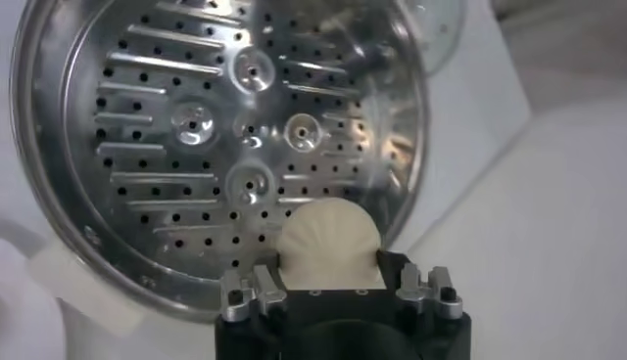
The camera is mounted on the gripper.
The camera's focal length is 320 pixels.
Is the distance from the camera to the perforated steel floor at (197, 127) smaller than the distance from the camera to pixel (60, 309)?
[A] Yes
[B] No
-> A
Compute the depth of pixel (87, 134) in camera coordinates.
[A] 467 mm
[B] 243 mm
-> B
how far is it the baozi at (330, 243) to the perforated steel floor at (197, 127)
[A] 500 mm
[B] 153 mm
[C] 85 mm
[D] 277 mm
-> B
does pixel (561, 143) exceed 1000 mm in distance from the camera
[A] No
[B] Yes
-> A
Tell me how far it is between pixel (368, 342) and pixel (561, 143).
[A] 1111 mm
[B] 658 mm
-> B
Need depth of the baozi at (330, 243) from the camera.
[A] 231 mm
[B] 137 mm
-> A
